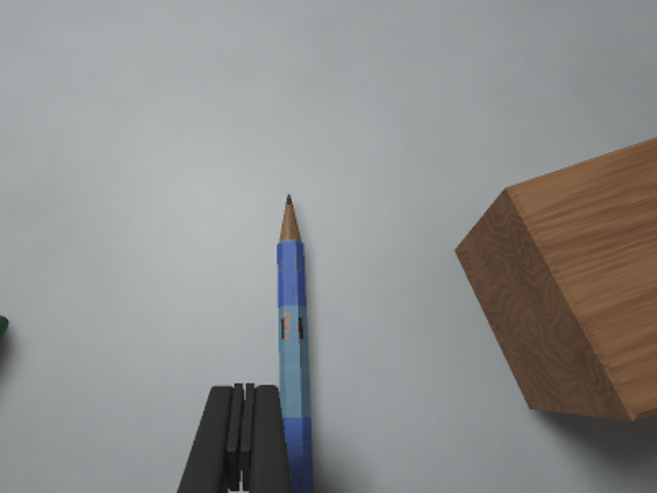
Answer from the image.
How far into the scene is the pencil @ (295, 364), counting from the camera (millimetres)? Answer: 157 mm
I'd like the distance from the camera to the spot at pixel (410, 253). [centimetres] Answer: 17.9 cm
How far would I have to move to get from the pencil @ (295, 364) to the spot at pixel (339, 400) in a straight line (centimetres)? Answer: 2.2 cm
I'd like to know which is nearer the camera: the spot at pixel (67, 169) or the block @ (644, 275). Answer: The block @ (644, 275)
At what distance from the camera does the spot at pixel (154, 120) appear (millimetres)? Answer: 202 mm
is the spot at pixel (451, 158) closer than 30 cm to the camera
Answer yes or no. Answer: Yes
